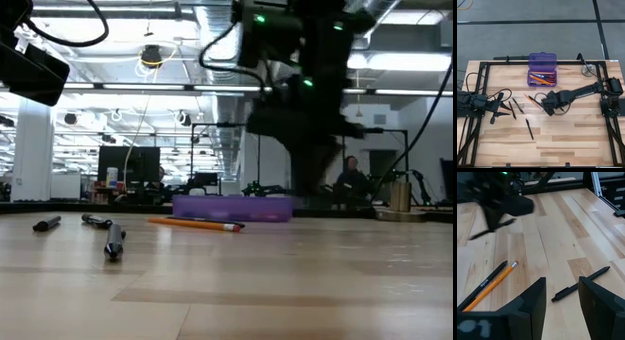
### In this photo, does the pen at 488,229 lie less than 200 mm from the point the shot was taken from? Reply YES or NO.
NO

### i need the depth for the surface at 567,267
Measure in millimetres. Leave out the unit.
326

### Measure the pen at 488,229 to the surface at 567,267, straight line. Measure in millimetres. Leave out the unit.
207

